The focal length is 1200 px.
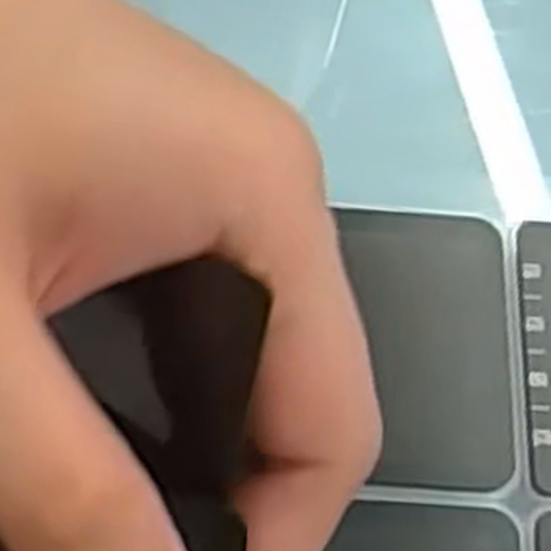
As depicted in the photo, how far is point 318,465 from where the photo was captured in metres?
0.168

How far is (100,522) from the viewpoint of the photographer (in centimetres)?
14.9

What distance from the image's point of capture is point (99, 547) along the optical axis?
5.93 inches

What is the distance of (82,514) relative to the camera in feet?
0.484

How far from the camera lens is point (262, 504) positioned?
17.0 cm

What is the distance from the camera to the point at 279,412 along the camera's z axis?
0.166 meters

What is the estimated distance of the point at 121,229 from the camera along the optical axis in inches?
6.05

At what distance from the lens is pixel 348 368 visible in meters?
0.165

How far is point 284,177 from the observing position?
15.7cm
